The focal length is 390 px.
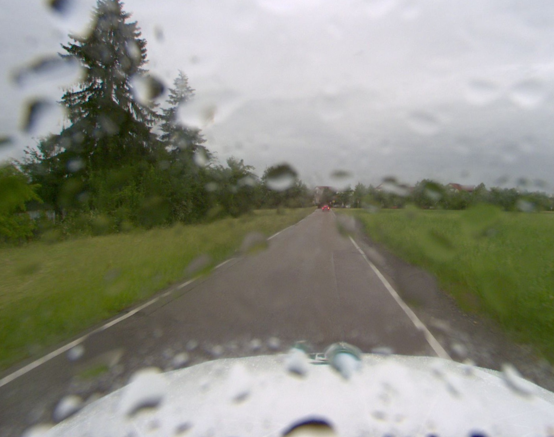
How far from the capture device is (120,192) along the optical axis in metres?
26.3

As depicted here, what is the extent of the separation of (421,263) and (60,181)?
92.3 ft

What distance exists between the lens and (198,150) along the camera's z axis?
1473 inches

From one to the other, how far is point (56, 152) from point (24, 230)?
1554 cm

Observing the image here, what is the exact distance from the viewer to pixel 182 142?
122 feet

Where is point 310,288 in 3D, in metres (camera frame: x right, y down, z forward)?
(0.68, 1.32, 7.44)

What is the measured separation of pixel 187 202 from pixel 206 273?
2463cm

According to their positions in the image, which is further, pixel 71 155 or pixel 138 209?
pixel 71 155

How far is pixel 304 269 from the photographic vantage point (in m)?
9.76

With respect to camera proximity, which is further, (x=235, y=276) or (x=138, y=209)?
(x=138, y=209)

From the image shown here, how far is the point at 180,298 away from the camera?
22.6ft

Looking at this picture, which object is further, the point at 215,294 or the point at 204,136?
the point at 204,136

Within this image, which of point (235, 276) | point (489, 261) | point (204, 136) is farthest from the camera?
point (204, 136)

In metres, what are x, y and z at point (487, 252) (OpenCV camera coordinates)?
(4.27, 0.68, 7.38)

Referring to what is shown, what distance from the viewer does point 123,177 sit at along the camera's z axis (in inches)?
1083

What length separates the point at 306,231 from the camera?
2439cm

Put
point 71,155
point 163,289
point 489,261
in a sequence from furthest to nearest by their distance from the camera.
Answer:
point 71,155 > point 163,289 > point 489,261

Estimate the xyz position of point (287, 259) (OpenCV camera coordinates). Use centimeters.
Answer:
(38, 120, 1166)

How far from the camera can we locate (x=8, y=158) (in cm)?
2607

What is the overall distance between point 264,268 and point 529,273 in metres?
6.00

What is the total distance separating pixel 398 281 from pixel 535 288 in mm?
3274

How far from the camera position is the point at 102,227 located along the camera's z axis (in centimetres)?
2386

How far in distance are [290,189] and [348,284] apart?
5565cm
